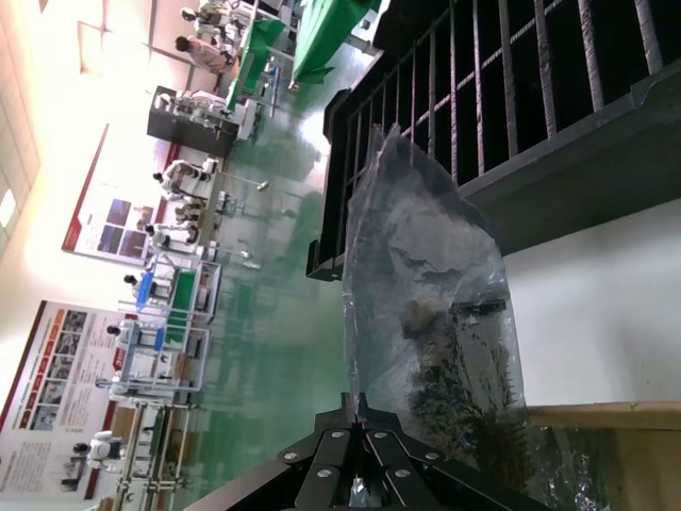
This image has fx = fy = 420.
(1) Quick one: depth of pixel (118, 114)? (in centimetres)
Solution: 792.2 cm
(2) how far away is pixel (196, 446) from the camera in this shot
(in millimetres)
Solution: 5631 mm
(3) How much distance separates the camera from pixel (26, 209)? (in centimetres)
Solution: 695.7 cm
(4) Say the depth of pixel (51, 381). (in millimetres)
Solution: 6427 mm
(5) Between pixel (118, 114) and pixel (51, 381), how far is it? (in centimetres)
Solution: 489.6 cm
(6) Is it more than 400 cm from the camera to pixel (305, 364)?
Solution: No
